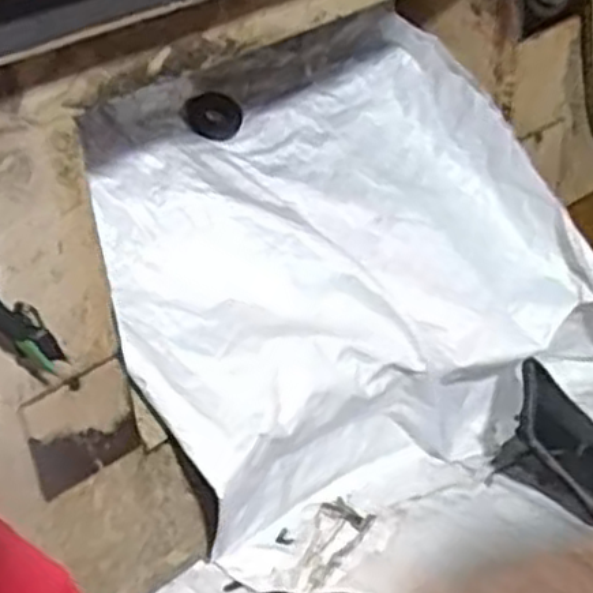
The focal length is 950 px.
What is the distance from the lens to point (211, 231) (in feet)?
3.624

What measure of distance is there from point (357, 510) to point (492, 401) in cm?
28.2

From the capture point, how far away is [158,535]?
105.2 cm

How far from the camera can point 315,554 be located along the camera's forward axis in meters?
1.160

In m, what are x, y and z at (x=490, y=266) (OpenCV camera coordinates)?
(0.257, -0.039, 1.282)

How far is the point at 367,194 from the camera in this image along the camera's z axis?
127.4 centimetres

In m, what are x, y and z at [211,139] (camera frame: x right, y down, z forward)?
(-0.110, -0.203, 1.235)

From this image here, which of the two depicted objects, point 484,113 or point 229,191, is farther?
point 484,113

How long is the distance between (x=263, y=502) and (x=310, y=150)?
1.539ft

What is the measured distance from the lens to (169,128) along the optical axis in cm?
120.3

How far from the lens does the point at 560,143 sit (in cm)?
134.0

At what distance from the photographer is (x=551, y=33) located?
127.5cm

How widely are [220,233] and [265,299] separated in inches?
3.64

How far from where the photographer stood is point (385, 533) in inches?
47.25

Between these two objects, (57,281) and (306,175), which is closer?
(57,281)

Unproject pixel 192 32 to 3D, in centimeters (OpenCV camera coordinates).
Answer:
(-9.2, -23.5, 84.9)

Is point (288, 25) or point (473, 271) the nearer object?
point (288, 25)

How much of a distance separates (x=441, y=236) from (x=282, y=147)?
0.789 ft

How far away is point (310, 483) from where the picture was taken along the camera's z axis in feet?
3.838

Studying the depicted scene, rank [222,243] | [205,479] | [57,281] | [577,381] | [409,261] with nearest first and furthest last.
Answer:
[57,281] < [205,479] < [222,243] < [409,261] < [577,381]

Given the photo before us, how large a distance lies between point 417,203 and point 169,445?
0.494m

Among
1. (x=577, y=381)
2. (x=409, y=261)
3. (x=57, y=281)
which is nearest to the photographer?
(x=57, y=281)

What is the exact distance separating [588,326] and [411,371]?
1.271ft
